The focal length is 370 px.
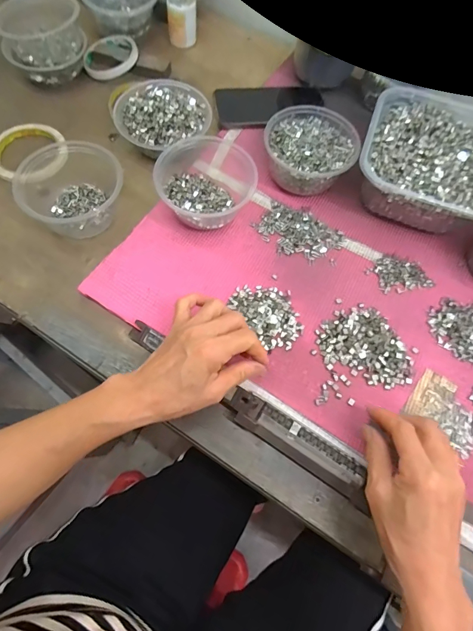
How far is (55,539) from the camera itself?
0.48 meters

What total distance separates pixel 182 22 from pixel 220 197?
31.8 centimetres

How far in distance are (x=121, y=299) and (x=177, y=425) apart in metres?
0.15

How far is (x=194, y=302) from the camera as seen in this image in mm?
369

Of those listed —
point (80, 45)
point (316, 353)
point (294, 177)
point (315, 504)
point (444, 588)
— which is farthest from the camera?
point (80, 45)

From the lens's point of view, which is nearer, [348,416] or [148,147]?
[348,416]

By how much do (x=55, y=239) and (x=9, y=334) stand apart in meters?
0.70

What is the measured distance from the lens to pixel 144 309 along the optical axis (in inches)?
15.96

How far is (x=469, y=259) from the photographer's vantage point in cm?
45.7

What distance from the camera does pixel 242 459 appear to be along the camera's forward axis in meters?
0.37

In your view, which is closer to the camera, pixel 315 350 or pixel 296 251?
pixel 315 350

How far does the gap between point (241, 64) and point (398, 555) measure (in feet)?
2.17

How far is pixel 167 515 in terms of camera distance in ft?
1.81

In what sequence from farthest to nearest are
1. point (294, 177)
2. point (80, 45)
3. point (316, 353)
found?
1. point (80, 45)
2. point (294, 177)
3. point (316, 353)

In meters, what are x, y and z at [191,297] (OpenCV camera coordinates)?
(-0.046, -0.018, 0.367)

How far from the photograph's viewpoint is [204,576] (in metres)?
0.53

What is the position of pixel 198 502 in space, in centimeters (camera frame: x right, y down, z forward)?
(-5.8, 28.3, 57.6)

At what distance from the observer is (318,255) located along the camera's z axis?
0.45 metres

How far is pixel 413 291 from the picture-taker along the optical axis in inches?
17.36

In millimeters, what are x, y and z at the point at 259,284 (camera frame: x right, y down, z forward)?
(26, -37, 427)

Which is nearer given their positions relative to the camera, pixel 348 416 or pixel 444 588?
pixel 444 588

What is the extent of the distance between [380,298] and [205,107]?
331 millimetres

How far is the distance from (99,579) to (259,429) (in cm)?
31.7
